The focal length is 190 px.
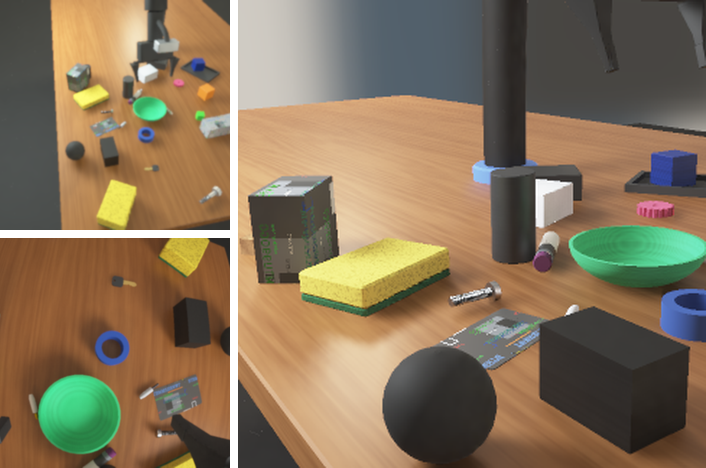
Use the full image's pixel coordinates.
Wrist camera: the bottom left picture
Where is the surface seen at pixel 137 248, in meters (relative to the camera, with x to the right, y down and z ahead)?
(0.048, -0.198, 0.319)

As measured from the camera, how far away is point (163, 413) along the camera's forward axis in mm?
288

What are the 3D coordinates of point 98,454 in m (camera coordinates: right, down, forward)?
(-0.022, 0.160, 0.264)

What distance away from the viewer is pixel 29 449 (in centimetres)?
24.7

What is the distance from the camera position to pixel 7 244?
279mm

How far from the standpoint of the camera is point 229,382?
0.318 metres

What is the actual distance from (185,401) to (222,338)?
12.8 cm

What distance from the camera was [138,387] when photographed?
0.941 feet

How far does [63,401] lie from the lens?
0.858 ft

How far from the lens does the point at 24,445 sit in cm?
24.6

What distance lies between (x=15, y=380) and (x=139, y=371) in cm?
19.3

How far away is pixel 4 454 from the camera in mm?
237

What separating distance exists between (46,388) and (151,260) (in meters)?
0.292

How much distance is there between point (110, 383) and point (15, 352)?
0.507 ft
